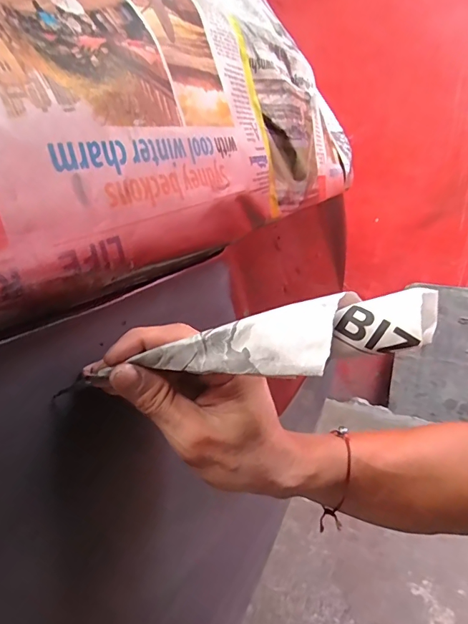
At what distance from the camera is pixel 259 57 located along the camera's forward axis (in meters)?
0.47

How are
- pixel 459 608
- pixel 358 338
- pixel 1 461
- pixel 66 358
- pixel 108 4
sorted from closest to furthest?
pixel 358 338, pixel 1 461, pixel 66 358, pixel 108 4, pixel 459 608

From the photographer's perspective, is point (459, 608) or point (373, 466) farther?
point (459, 608)

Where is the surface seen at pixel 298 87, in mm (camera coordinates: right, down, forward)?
(89, -308, 591)

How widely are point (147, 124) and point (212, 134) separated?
0.09 metres

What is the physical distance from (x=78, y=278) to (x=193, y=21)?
0.903 ft

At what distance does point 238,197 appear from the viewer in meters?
0.38

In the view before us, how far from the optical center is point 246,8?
53.3 centimetres

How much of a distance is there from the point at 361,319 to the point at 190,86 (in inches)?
9.56

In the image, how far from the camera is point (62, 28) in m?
0.25

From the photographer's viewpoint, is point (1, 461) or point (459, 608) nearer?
point (1, 461)

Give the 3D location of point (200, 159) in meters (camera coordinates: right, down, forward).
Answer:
(-0.026, -0.117, 0.332)

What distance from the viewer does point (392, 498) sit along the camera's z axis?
1.003ft

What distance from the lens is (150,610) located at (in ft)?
1.20

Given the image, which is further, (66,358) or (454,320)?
(454,320)

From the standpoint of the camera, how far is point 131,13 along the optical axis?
0.988 feet

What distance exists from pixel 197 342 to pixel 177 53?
0.24m

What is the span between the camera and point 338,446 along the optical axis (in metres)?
0.29

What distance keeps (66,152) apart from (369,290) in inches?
95.06

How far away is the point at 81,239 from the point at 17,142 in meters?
0.05

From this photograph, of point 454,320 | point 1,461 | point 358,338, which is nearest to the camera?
point 358,338

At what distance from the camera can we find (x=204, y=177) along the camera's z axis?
33.4 centimetres

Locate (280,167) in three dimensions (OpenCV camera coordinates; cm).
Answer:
(5.4, -16.6, 49.3)
